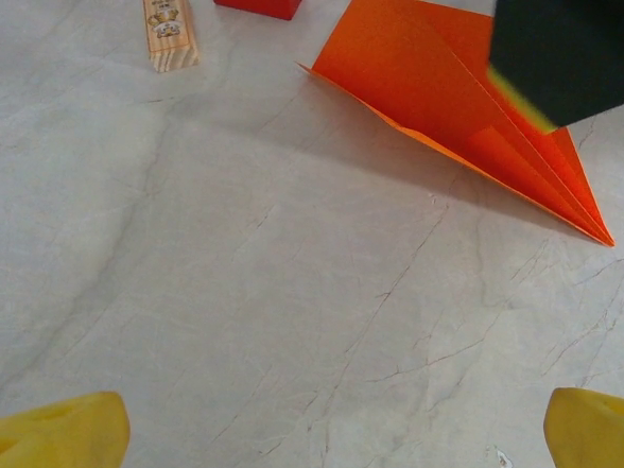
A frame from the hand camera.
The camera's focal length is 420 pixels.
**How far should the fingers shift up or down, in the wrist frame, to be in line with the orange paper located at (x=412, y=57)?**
A correction of 7.0 centimetres up.

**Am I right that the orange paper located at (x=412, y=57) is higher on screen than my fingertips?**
Yes.

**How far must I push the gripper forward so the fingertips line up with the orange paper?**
Close to 18.6 centimetres.

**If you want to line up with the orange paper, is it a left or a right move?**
I'm going with right.

